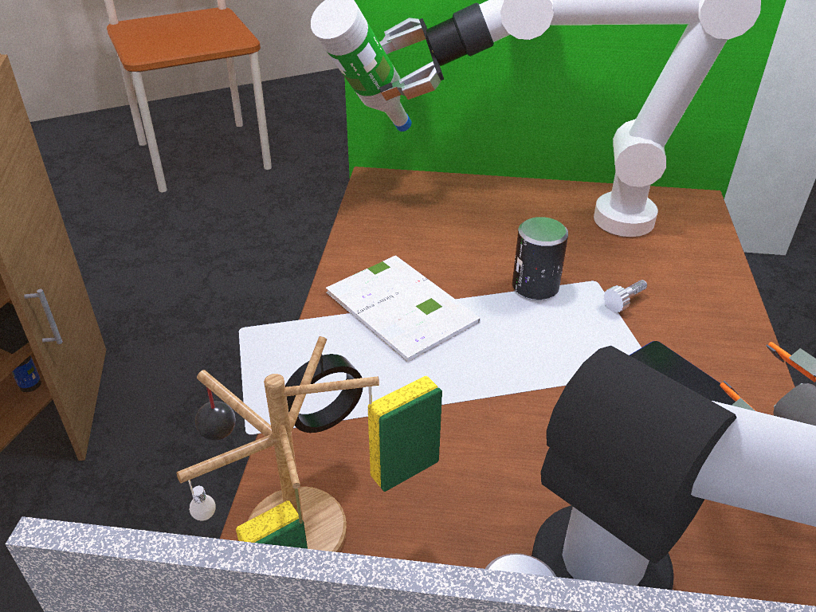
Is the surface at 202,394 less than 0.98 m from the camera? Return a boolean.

False

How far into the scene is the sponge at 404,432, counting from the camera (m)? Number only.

0.73

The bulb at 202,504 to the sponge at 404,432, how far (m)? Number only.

0.20

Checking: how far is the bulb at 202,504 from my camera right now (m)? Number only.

0.72

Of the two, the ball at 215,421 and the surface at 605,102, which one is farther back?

surface at 605,102

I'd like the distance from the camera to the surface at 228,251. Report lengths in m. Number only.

2.37

